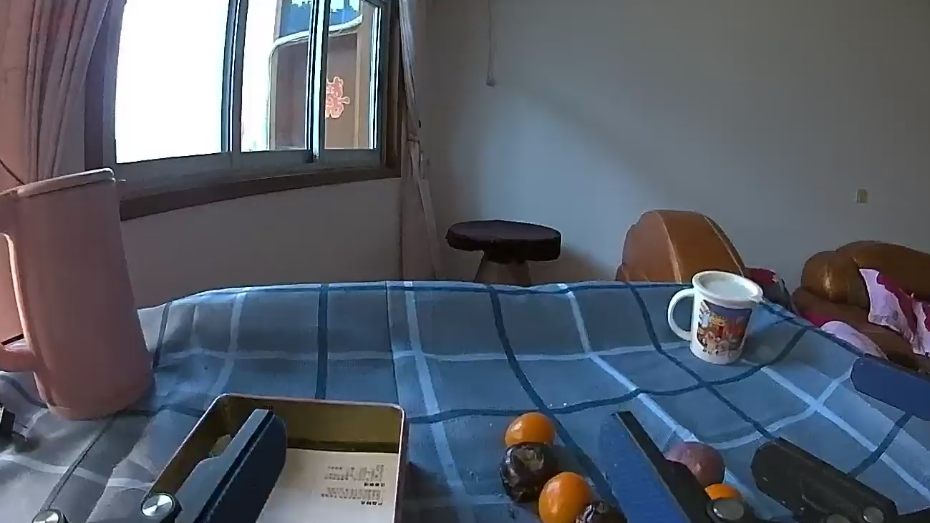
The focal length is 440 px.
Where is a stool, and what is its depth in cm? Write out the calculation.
Position in the image: (505, 245)
Opposite edges: (456, 249), (558, 255)
Apparent size = √((558 − 456)² + (255 − 249)²) = 102 px
Actual size ≈ 53.7 cm
Depth = focal length × actual size ÷ apparent size = 440 × 53.7 ÷ 102 = 231.6 cm
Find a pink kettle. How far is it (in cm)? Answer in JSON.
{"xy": [83, 348], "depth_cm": 30.8}
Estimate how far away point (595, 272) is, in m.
2.598
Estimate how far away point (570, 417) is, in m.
0.378
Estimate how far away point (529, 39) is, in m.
2.314
